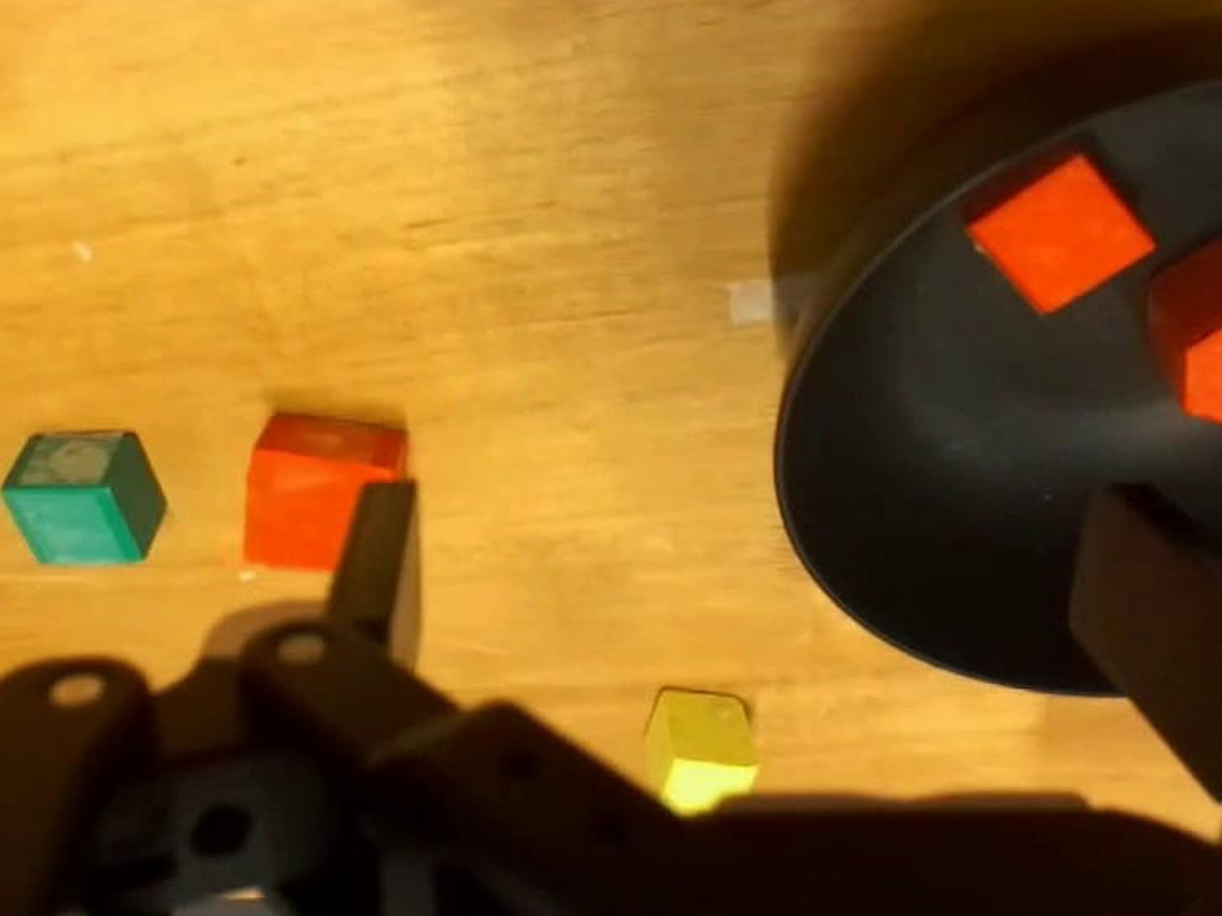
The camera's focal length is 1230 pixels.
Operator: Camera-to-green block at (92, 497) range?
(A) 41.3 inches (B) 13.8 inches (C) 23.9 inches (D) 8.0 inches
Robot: B
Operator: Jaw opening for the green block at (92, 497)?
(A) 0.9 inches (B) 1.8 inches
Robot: B
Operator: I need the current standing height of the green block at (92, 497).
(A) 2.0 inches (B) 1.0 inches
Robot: B
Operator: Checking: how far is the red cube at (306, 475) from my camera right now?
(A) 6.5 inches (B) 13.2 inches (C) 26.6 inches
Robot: B
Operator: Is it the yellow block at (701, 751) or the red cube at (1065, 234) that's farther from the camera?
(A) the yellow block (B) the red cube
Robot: A
